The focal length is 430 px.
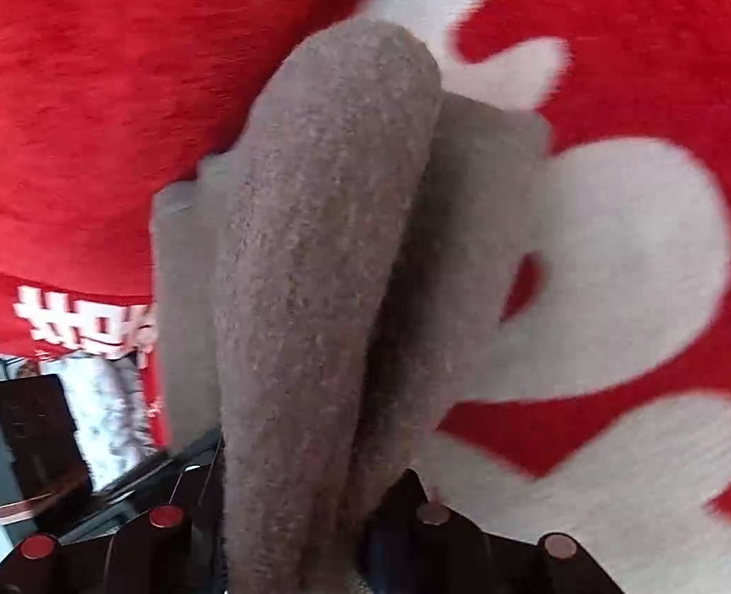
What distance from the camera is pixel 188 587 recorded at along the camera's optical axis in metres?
0.066

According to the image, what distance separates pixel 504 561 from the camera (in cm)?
7.9

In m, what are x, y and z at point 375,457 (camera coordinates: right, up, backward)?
(0.003, -0.037, -0.095)

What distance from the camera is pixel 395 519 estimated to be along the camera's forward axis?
9.0 centimetres

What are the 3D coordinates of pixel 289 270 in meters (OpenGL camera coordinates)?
(-0.013, 0.004, -0.071)

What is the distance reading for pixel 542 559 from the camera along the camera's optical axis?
0.076m

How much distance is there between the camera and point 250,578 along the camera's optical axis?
77mm

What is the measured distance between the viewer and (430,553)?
8.0 centimetres

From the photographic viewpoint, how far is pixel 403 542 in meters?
0.084

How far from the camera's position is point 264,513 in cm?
7.7

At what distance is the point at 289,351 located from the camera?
7.3 centimetres

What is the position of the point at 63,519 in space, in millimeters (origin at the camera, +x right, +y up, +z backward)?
(-170, -129, -180)
